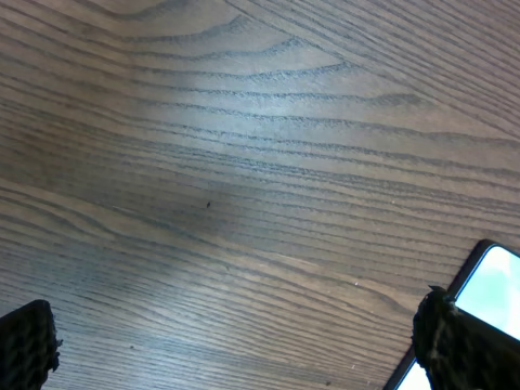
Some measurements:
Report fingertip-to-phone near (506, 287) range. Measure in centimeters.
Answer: Approx. 24.8 centimetres
